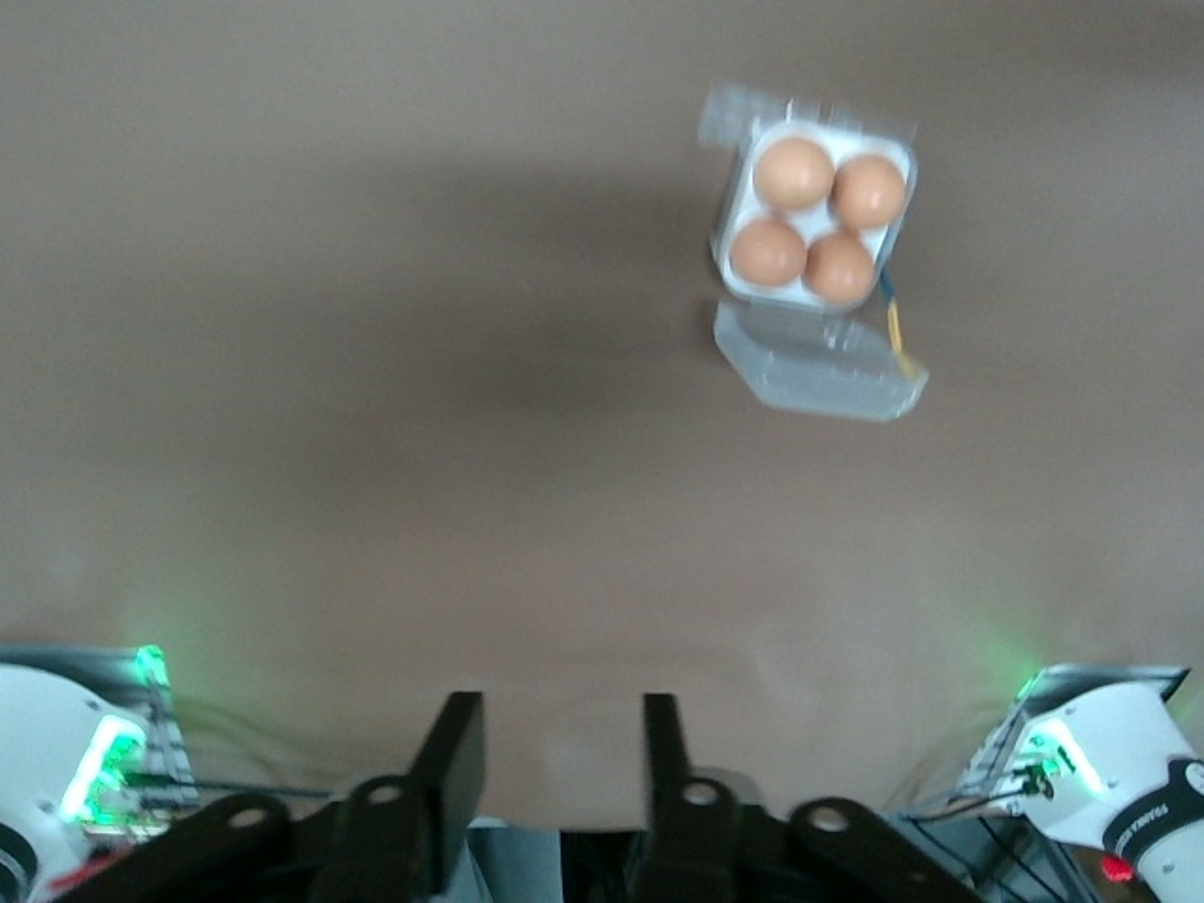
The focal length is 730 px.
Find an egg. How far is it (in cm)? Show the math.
Position in the image: (792, 177)
Endpoints: (757, 191), (828, 156)
Span in pixels = √((828 − 757)² + (191 − 156)²) = 79 px
True span ≈ 4.3 cm
Depth = focal length × true span ÷ span in pixels = 730 × 4.3 ÷ 79 = 39.7 cm
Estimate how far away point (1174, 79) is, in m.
0.439
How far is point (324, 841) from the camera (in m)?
0.110
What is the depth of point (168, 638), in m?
0.569
